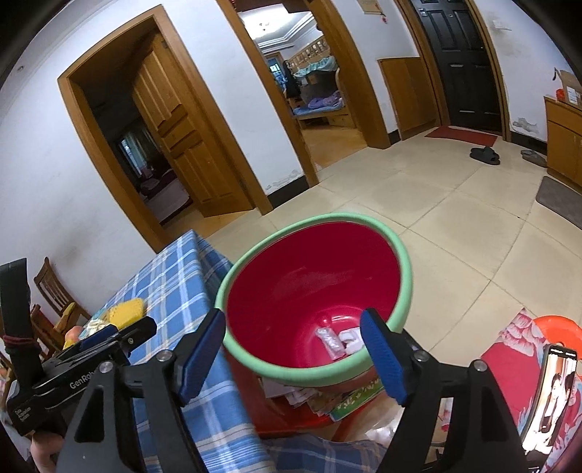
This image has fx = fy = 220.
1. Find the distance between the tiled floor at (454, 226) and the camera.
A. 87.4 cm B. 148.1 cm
A
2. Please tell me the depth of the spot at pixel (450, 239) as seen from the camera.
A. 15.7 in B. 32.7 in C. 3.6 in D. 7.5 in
B
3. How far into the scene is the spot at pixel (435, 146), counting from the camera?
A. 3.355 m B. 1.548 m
B
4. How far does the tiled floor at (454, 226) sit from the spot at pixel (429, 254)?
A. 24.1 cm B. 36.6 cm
A
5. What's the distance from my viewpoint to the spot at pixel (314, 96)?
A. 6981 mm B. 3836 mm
B
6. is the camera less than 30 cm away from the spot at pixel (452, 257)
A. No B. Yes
A
